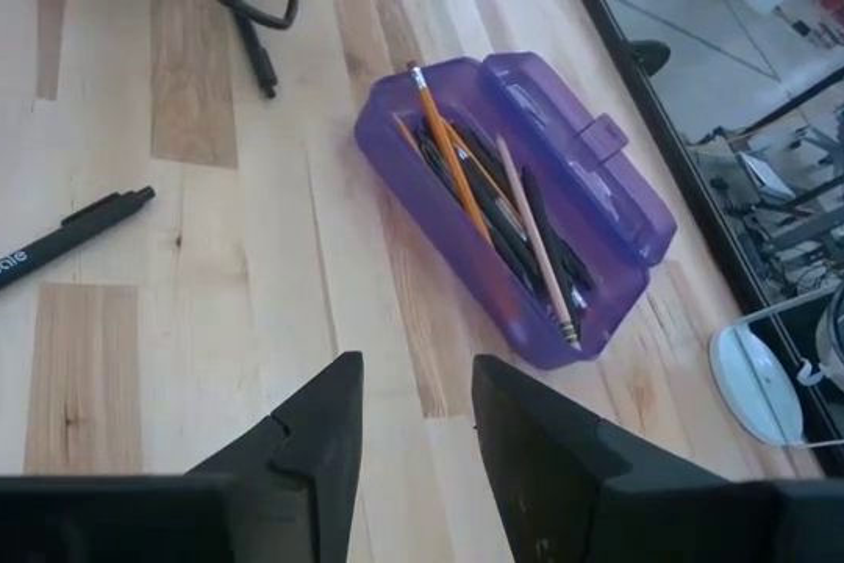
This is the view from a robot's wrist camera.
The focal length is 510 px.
Looking at this image, would you say the orange pencil near (435,119) sits more than 6 inches from the gripper's fingertips in a direct line?
a: No
b: Yes
-> b
As the frame is displayed, does the orange pencil near (435,119) sit down or up from the black pen near (114,208)?
a: up
b: down
-> a
Determine whether the purple supply box near (611,219) must move left or right to become horizontally centred in the image.
a: left
b: right
-> a
Does the black pen near (114,208) appear to the left or to the right of the orange pencil near (435,119) in the frame?
a: left
b: right
-> a
